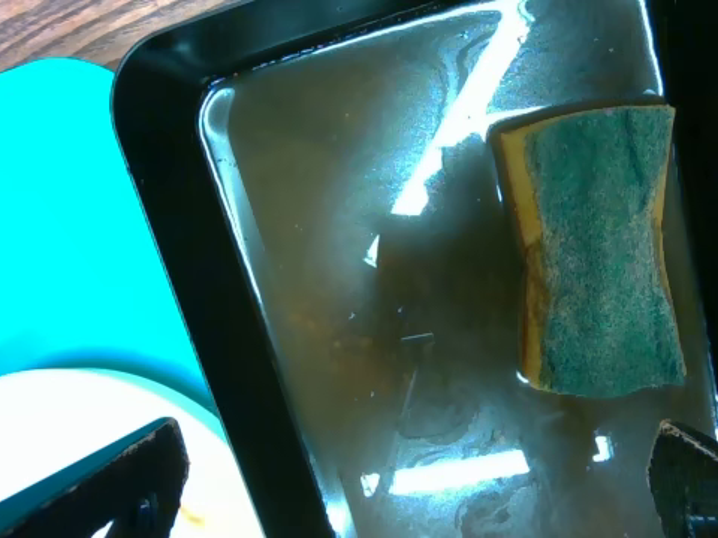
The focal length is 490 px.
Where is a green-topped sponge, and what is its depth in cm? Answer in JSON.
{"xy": [585, 162], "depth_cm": 15.1}
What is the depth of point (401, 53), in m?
0.178
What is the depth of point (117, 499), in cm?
7.4
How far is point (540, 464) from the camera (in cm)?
20.5
